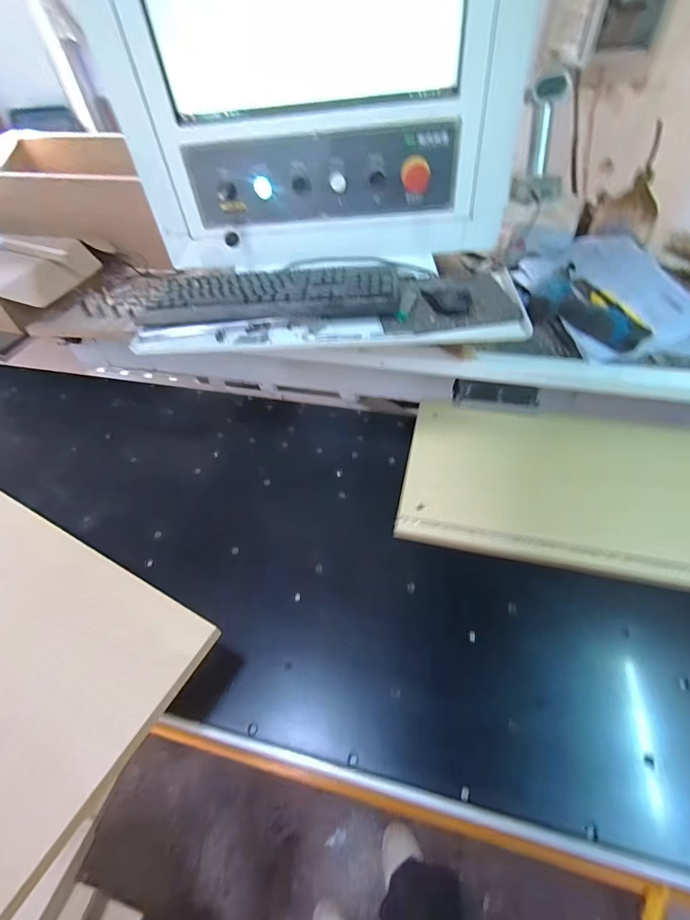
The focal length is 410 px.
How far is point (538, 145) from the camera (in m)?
0.662
